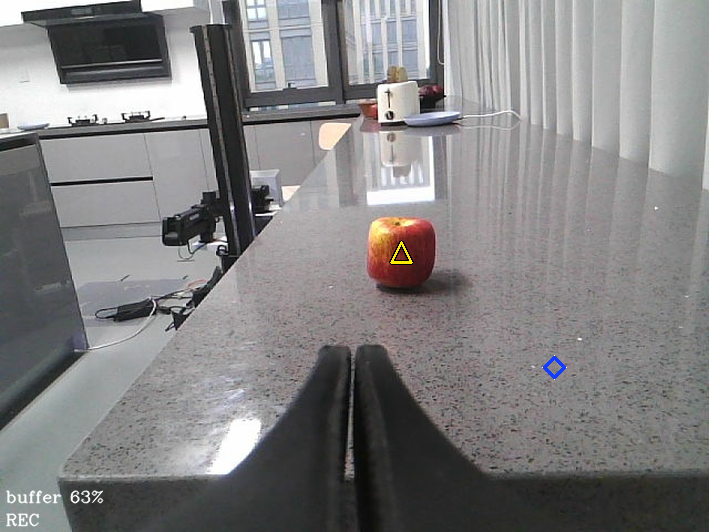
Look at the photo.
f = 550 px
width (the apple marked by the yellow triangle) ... 6 cm.
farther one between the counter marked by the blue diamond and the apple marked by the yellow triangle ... The apple.
